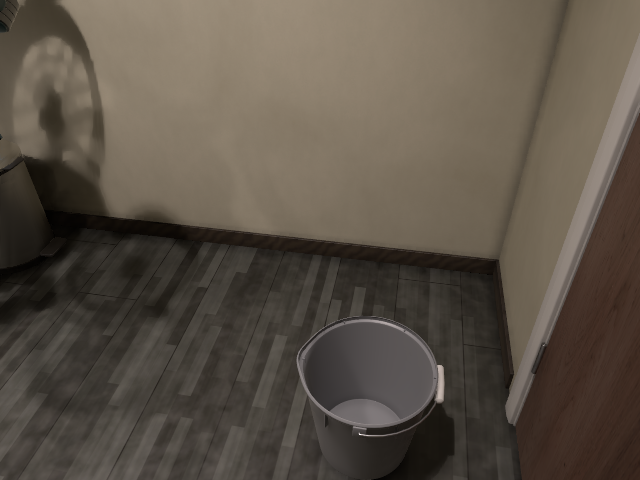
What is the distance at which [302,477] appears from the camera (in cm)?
113.4

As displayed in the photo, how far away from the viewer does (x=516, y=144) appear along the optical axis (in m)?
1.385

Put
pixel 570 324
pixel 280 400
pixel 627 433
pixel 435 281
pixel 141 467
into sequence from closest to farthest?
pixel 627 433 → pixel 570 324 → pixel 141 467 → pixel 280 400 → pixel 435 281

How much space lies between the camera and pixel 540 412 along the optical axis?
103.9 cm

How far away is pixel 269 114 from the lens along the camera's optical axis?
4.815 ft

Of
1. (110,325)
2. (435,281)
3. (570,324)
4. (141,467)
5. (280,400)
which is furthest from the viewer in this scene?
(435,281)

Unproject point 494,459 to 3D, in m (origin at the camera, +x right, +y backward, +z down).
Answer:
(0.394, -1.163, 0.496)

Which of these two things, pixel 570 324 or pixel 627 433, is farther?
pixel 570 324

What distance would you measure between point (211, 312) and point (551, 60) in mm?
1132

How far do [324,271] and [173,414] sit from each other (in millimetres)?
645

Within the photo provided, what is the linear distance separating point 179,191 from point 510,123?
1034 mm

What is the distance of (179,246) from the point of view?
1.784 meters

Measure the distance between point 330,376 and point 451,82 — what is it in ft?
2.608

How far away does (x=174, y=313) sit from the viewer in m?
1.530

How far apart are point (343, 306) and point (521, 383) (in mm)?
561

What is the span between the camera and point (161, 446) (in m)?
1.194

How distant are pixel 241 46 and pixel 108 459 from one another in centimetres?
106.5

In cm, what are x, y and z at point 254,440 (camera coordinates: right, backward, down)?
(-15.3, -120.4, 46.9)

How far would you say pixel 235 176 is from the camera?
1.620 meters

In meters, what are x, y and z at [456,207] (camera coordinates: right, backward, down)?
(0.408, -1.538, -0.097)

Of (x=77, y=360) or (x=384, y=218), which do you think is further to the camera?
(x=384, y=218)

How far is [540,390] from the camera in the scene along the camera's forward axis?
1.055 m

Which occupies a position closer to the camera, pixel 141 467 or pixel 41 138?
pixel 141 467
